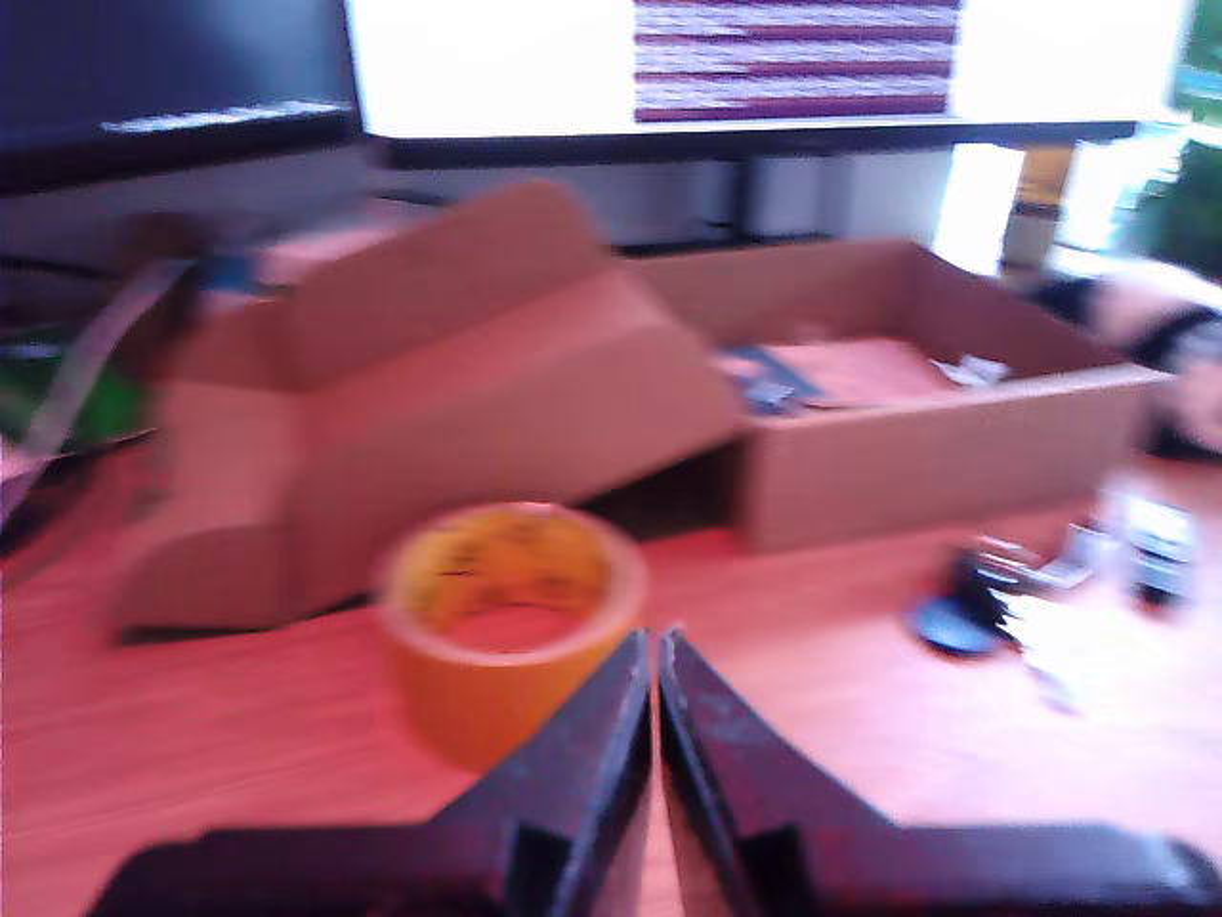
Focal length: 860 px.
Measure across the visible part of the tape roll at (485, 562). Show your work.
Actual size ≈ 9.1 cm
Edges: (405, 705), (586, 516)
Size in the image = √((586 − 405)² + (705 − 516)²) = 262 px
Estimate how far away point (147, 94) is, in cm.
43.5
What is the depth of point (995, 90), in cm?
61.4
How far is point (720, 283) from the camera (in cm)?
53.6
